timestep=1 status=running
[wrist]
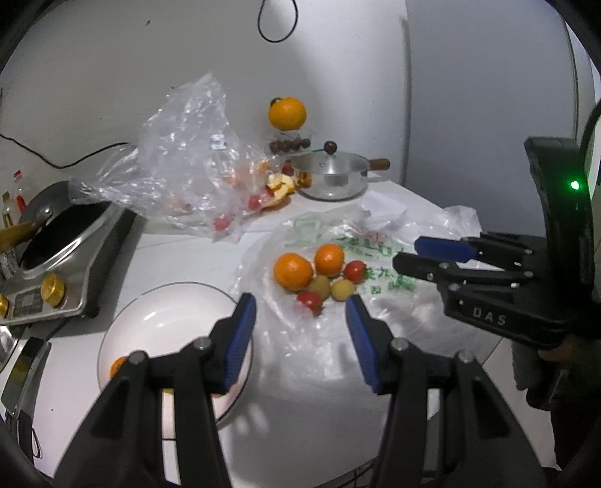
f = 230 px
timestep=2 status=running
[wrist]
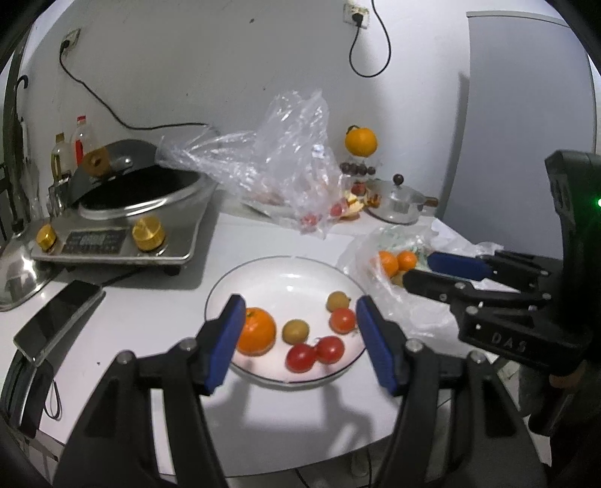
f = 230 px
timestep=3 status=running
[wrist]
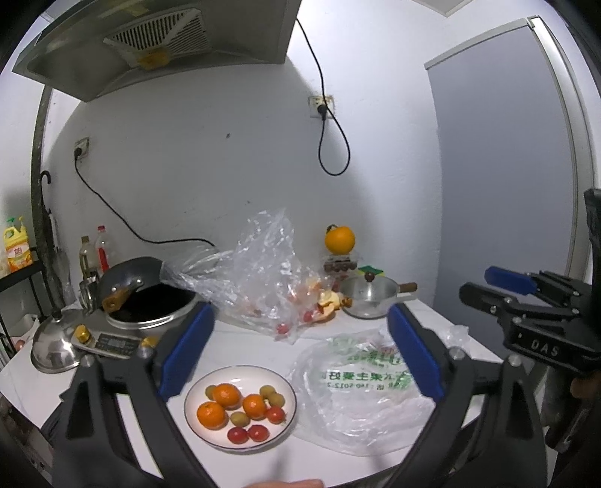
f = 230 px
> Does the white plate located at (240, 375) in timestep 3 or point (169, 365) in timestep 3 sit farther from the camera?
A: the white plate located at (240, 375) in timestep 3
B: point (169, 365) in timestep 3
A
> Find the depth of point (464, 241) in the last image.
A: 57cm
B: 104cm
A
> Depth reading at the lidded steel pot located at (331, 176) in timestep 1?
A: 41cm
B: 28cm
A
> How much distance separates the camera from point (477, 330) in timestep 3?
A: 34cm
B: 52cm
B
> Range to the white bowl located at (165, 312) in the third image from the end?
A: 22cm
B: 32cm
A
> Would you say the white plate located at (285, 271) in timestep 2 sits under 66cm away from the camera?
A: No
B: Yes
B
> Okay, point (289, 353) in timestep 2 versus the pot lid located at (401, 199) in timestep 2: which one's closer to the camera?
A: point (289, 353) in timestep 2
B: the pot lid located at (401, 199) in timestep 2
A
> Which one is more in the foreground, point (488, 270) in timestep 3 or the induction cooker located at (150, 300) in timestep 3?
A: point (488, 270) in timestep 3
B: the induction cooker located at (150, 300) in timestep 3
A
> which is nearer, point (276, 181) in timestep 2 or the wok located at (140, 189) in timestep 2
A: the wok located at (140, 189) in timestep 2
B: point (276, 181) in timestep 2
A
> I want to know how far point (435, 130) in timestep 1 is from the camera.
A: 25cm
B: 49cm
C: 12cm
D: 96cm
B
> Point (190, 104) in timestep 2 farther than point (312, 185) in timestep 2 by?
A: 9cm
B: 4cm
A
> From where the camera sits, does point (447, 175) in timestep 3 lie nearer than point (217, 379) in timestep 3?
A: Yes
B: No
B
